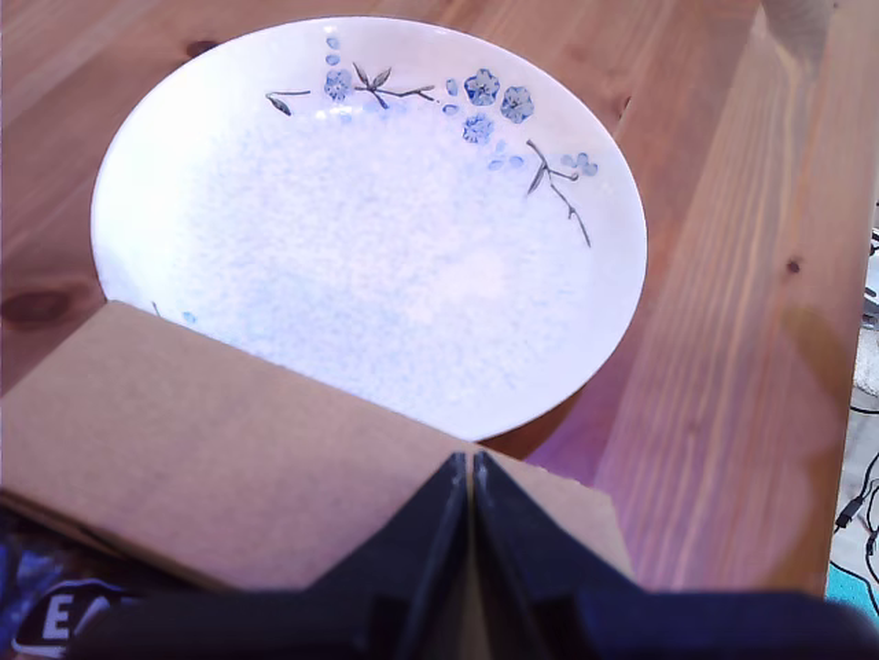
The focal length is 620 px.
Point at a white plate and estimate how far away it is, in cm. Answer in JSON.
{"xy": [349, 239], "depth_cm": 24.7}
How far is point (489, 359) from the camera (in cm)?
22.8
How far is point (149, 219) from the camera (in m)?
0.218
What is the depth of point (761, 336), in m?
0.261
